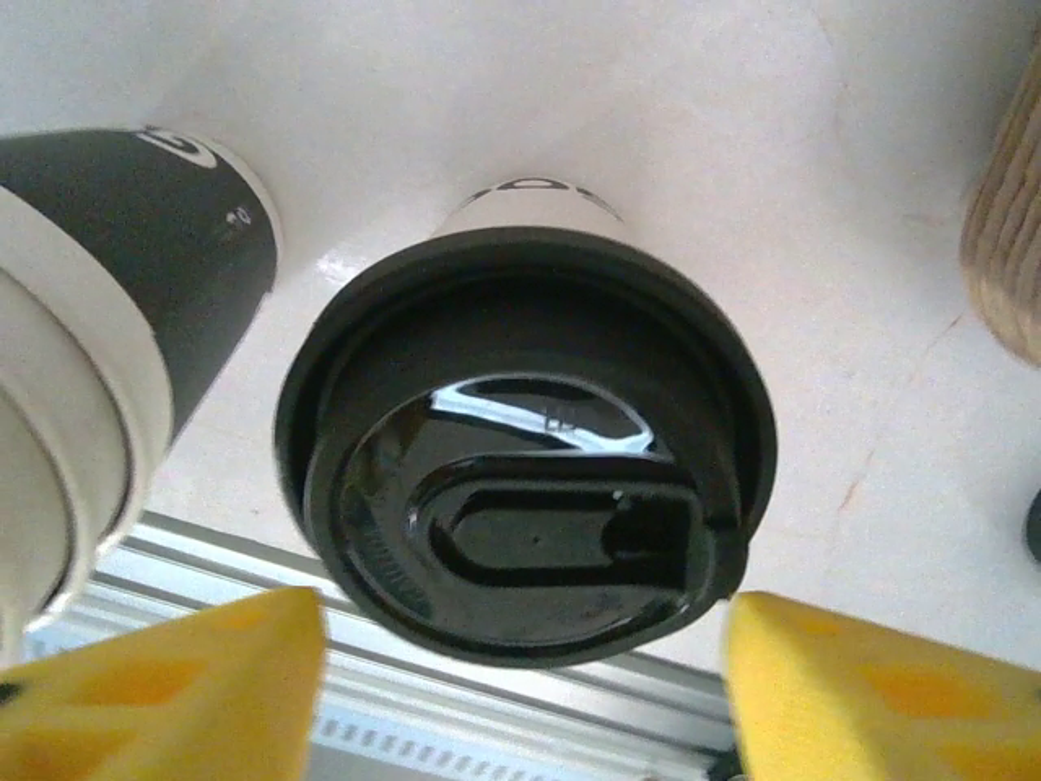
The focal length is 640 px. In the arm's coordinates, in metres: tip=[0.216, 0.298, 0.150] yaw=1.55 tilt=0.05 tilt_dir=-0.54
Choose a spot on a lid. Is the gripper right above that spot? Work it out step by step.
Lid: at (490, 409)
Spot straight below the gripper: (528, 554)
Error right in the picture ≈ -0.007 m
Error up in the picture ≈ 0.028 m
Picture right, in the arm's axes = (cos(yaw), sin(yaw)) = (cos(1.55), sin(1.55)) = (0.021, 1.000)
Picture up, in the arm's axes = (-sin(yaw), cos(yaw)) = (-1.000, 0.021)
Move = error right · picture right + error up · picture up = -0.007 · (0.021, 1.000) + 0.028 · (-1.000, 0.021) = (-0.028, -0.006) m
New position = tip + move = (0.216, 0.298) + (-0.028, -0.006) = (0.188, 0.292) m
Distance to move = √((-0.028)² + (-0.006)²) = 0.029 m
Lined up (within 0.02 m)? 0.029 ≥ 0.02, so no
